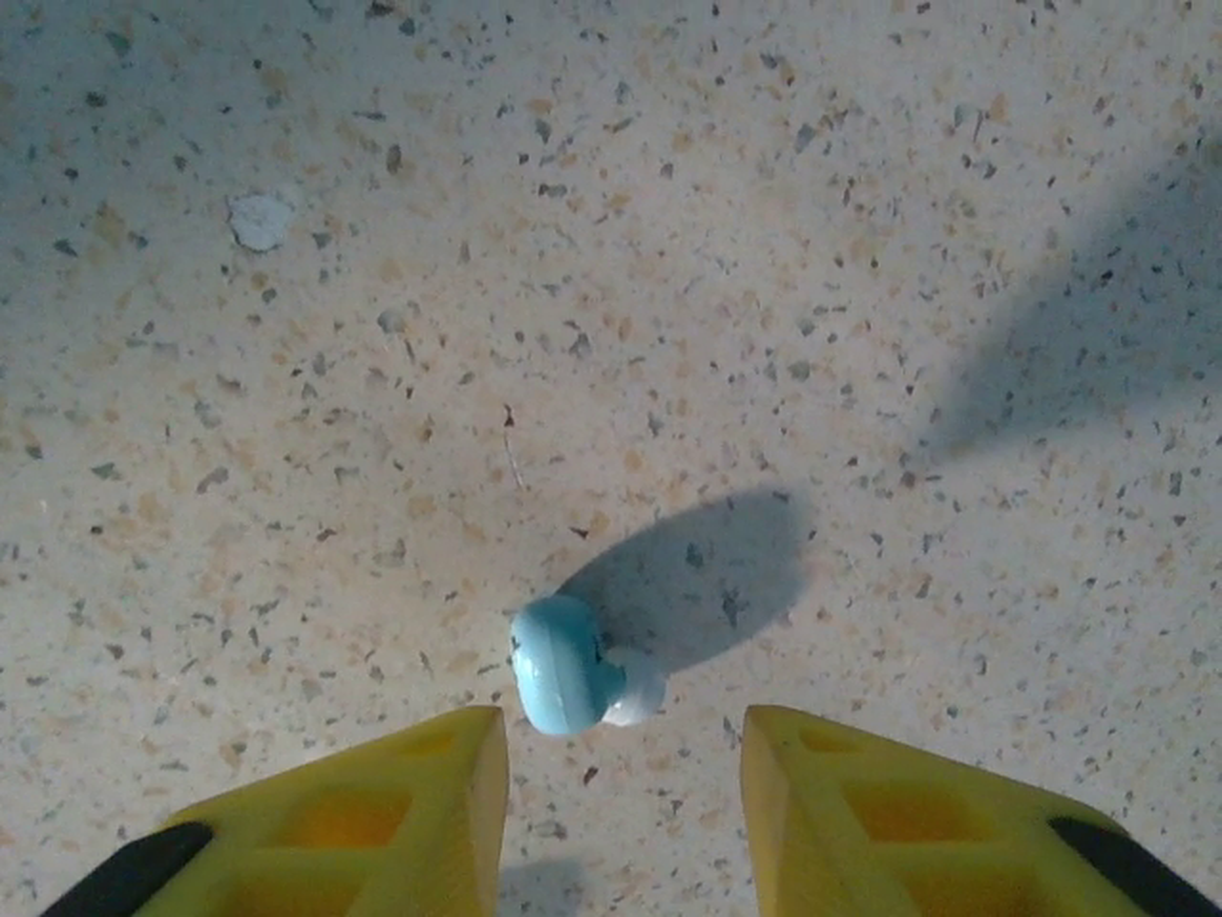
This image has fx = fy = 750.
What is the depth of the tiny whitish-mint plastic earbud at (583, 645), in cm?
11.3
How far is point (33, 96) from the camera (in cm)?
9.3
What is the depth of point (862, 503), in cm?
13.0
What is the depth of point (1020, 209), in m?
0.12
